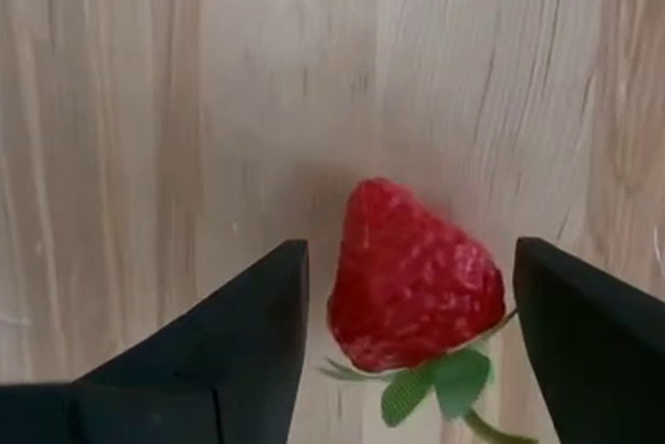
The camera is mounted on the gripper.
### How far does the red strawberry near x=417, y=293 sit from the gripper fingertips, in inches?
0.7 inches

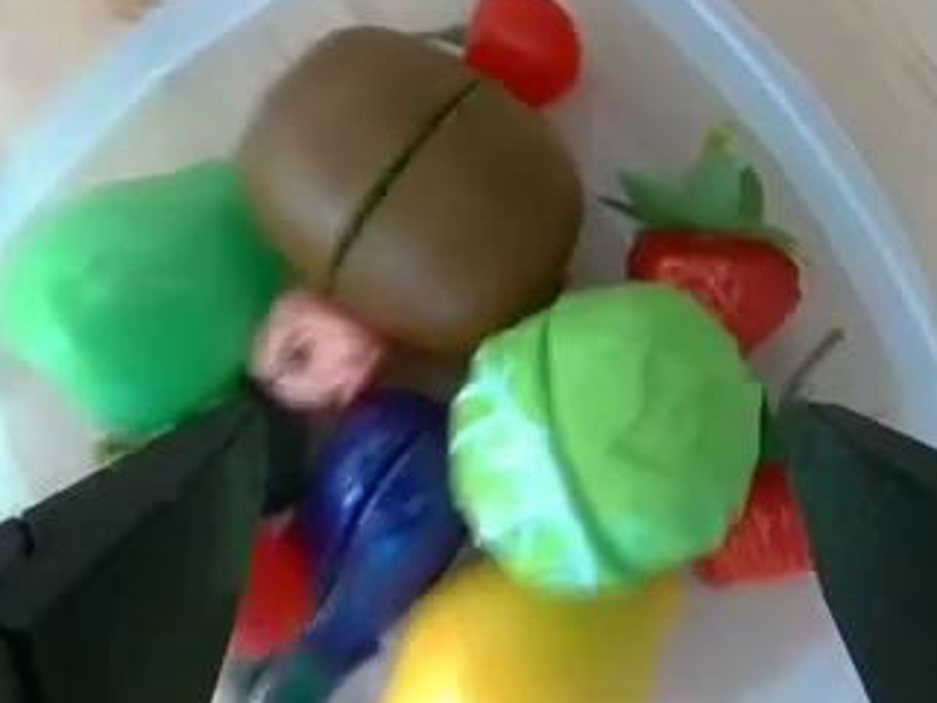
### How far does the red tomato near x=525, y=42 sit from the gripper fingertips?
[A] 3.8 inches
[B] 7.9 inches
A

